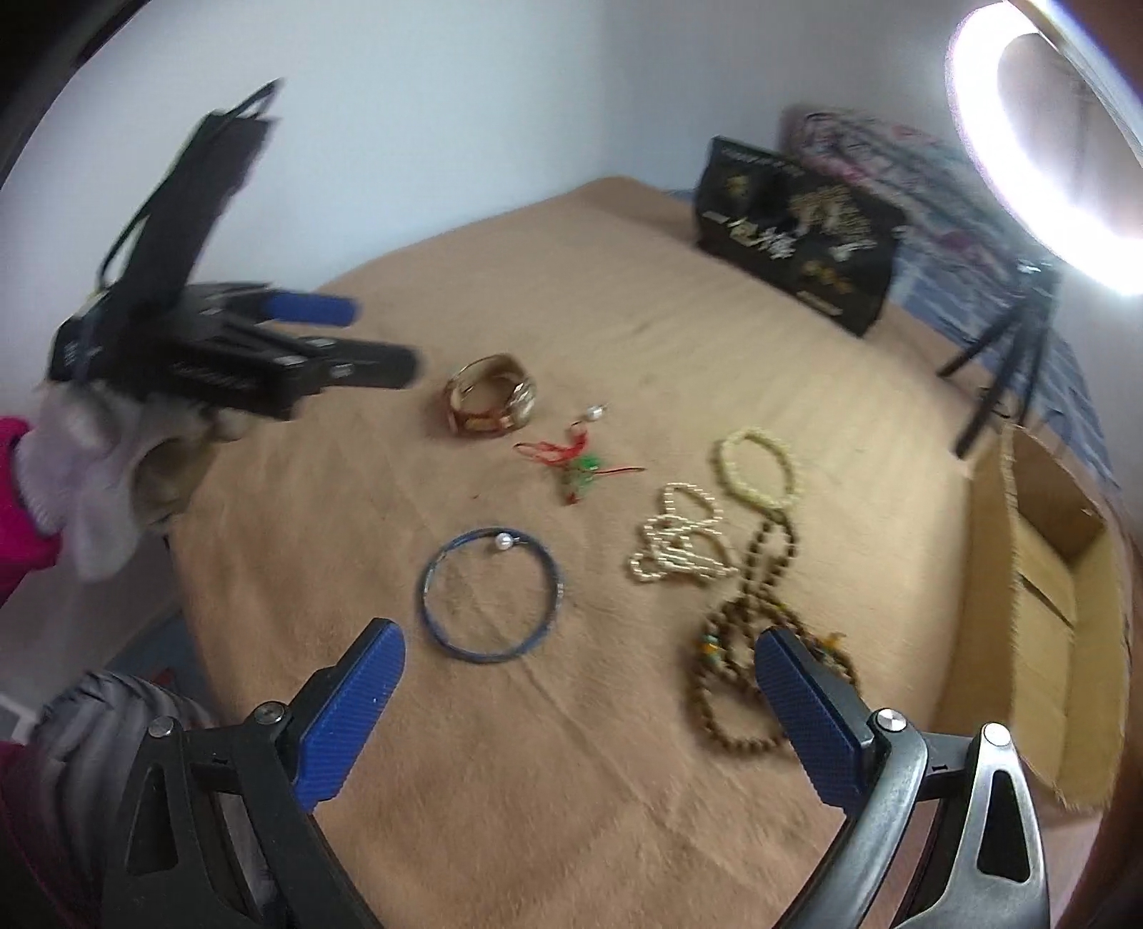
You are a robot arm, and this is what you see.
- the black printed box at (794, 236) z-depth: 35.3 cm
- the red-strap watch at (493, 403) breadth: 5.9 cm
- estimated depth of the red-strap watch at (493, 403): 27.9 cm
